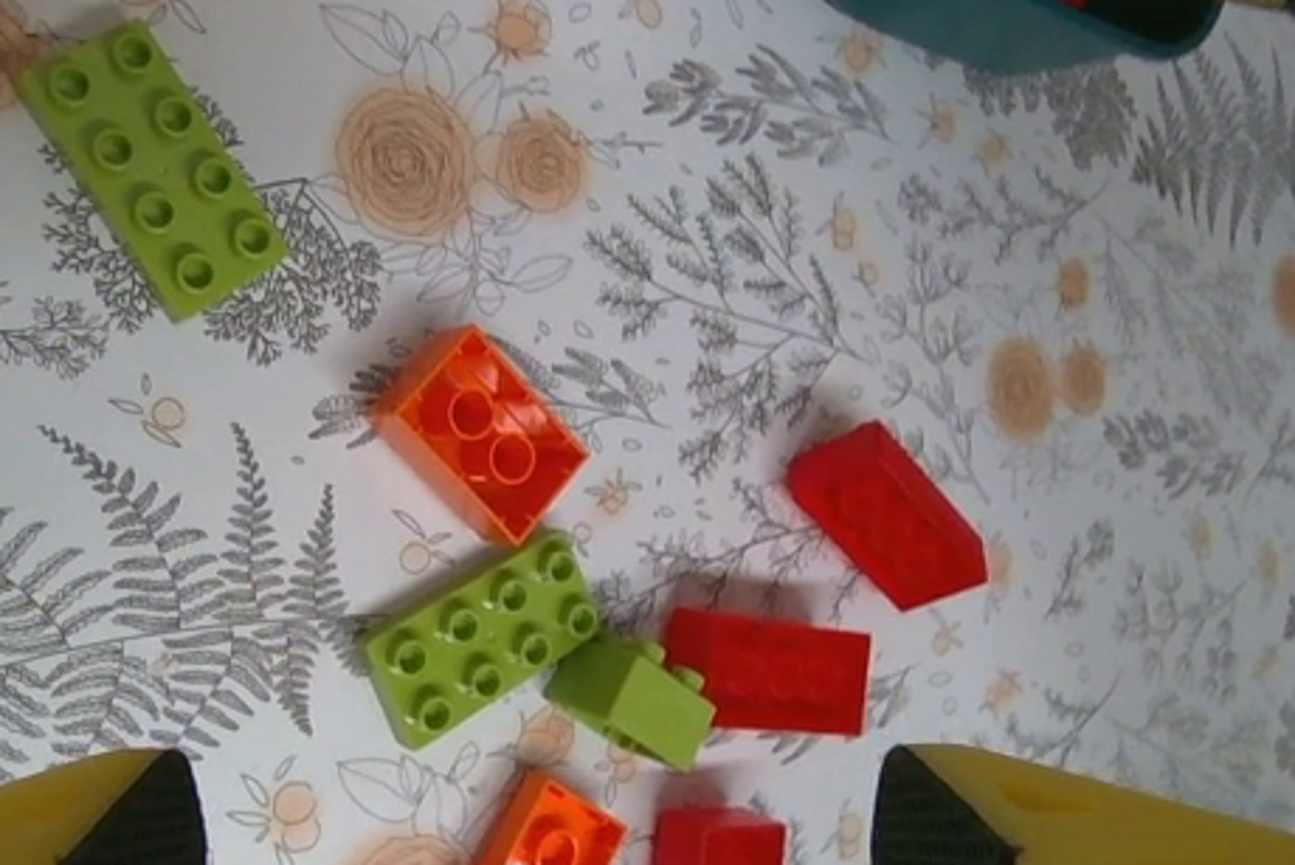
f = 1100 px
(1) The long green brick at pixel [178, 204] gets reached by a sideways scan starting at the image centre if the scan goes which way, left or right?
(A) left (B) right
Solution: (A) left
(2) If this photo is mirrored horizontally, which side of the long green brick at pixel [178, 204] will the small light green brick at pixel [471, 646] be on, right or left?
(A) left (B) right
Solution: (A) left
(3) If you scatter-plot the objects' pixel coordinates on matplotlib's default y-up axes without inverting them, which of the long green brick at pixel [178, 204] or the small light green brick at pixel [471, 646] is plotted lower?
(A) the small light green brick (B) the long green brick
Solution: (B) the long green brick
